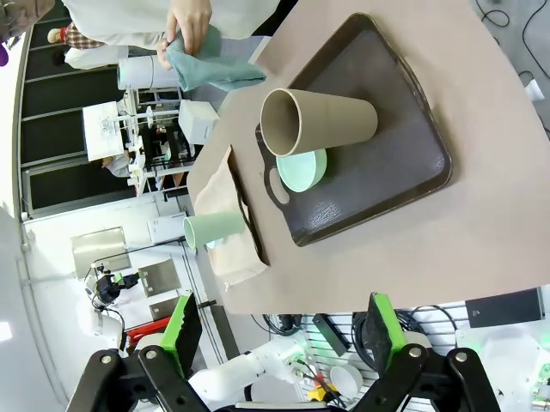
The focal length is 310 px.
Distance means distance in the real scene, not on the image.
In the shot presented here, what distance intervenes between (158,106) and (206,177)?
2.818 m

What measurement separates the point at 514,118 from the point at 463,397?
336 millimetres

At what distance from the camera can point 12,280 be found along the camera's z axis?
2930 mm

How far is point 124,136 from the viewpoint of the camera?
11.015ft

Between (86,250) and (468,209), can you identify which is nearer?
(468,209)

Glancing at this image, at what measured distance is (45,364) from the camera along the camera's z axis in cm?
305.0

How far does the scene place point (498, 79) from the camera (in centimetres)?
27.3

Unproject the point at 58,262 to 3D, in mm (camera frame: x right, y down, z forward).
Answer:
(-3114, 693, 3583)

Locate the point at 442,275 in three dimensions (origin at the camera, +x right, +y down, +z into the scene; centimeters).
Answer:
(23.6, 9.1, 40.2)

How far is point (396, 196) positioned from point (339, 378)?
0.647 metres

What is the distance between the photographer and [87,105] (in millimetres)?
4238

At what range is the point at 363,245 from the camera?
0.524m

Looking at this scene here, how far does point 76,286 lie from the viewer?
3.641 m

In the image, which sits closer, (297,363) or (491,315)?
(491,315)

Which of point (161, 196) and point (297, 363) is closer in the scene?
point (297, 363)

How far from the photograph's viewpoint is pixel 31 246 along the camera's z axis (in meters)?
3.419

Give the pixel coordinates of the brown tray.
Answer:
[387, 164]

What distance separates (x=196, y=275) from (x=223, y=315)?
2.779 feet
